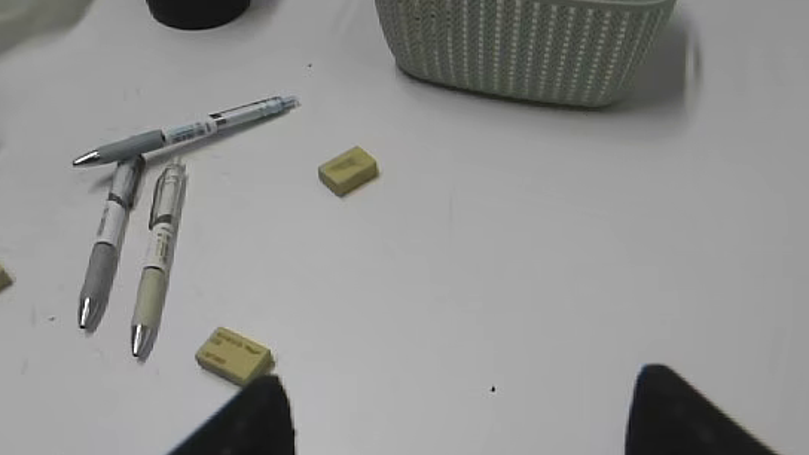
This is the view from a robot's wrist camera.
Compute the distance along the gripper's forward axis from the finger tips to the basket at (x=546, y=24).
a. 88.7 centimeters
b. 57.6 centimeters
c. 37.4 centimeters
c. 37.4 centimeters
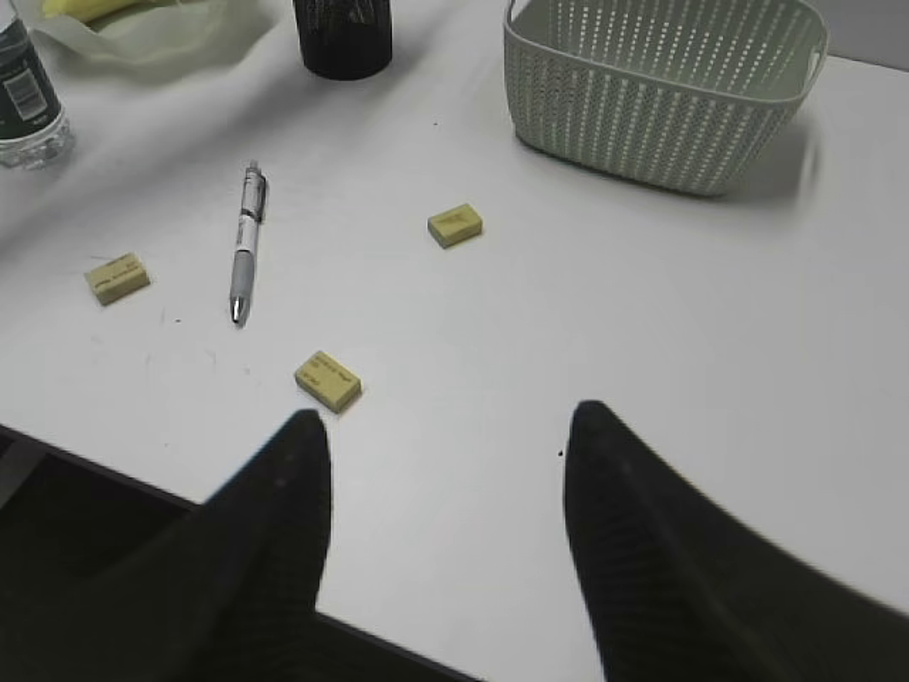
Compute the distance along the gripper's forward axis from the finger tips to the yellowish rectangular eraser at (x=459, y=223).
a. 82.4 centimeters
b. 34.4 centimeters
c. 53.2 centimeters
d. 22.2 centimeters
b. 34.4 centimeters
